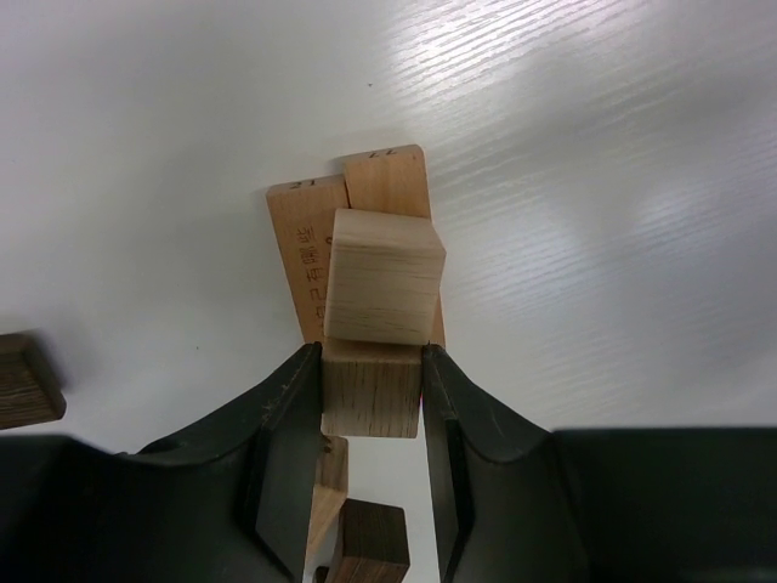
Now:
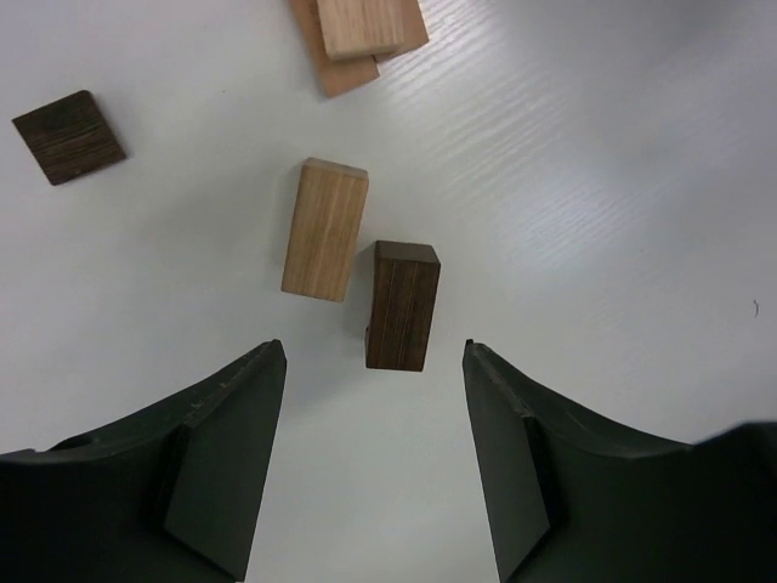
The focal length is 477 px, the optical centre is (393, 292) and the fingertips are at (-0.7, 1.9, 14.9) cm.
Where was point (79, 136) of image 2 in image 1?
[7, 395]
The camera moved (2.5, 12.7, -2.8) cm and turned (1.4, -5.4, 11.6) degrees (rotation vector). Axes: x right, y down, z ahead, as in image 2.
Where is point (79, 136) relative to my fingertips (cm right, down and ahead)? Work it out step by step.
Match in image 1: (7, 395)
Lens distortion: small
Corrected for the turn = (7, 395) rotated by (-1.4, 5.4, -11.6) degrees = (101, 467)
Disparity in y = 467 - 136 = 331 px
Pixels from centre = 467 - 292 = 175 px
Depth = (focal length * move down - pixels from centre * move ahead) / disparity = (477 * 12.7 - 175 * (-2.8)) / 331 = (6057.9 - (-490)) / 331 = 6547.9 / 331 = 19.8 cm
Right of the camera ~ -13.2 cm
Down from the camera ~ -6.5 cm
From the fingertips = (right, down, depth) - fingertips = (-13.2, -6.5, 19.8) - (-0.7, 1.9, 14.9) = (-12.5, -8.4, 4.9) cm
Between the fingers? no
